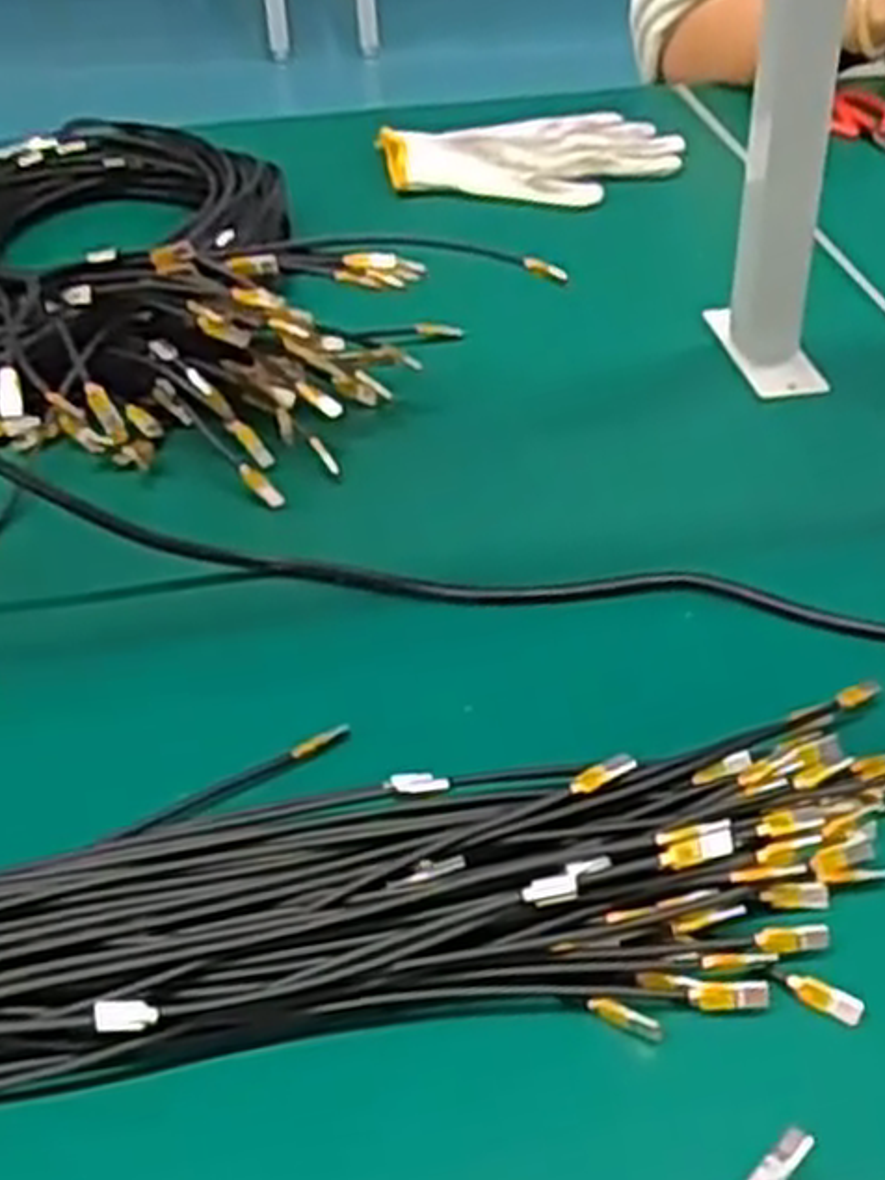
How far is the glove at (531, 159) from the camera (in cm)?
96.5
